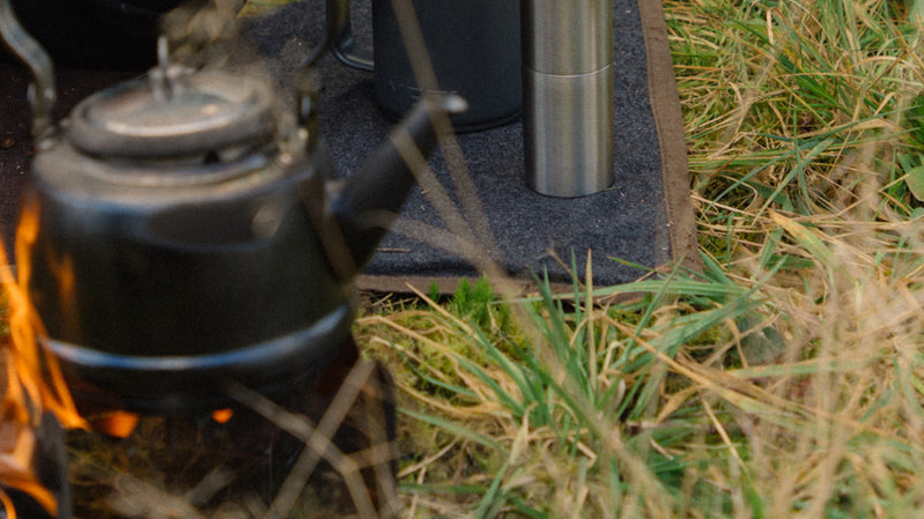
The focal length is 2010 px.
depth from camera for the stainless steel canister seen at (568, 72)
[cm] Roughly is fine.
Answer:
Roughly 117 centimeters.
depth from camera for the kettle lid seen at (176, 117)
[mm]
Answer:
Roughly 845 millimeters.
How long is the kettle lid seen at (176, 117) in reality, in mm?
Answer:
Roughly 88 millimeters.
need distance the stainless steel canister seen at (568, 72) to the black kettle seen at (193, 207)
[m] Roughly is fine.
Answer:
Roughly 0.39 meters.
